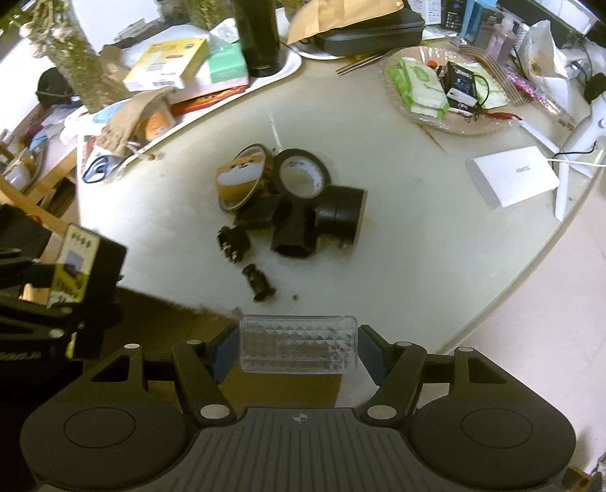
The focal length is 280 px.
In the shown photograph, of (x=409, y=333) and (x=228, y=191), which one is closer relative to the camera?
(x=409, y=333)

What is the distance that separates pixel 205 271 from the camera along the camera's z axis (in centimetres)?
31.3

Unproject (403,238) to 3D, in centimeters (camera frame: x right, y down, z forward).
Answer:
(11.8, -2.8, 30.5)

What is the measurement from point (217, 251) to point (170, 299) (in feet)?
0.264

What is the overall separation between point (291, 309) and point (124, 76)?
47.8 centimetres

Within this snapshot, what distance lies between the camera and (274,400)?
0.248 m

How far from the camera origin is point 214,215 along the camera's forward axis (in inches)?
13.16

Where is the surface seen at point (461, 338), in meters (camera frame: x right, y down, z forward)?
(0.177, 0.082, 0.267)

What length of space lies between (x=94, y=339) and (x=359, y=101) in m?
0.436

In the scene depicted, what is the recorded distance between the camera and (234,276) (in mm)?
308

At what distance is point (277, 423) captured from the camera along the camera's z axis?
0.053m

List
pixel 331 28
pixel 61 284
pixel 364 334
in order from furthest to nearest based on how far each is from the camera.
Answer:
pixel 331 28, pixel 61 284, pixel 364 334

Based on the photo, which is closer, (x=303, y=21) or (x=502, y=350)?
(x=502, y=350)

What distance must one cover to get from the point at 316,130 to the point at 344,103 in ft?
0.245

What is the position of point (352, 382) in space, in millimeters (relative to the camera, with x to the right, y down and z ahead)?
(54, 120, 264)

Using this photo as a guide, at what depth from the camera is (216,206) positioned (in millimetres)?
338

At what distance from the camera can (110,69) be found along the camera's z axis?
33.2cm

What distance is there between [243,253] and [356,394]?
0.621ft

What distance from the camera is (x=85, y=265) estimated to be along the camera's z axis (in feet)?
0.469

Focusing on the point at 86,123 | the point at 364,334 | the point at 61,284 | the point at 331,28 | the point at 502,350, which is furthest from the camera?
the point at 86,123

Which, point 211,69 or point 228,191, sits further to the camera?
point 211,69

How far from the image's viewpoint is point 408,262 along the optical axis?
29.6 cm

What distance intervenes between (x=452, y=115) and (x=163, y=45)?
0.474 metres
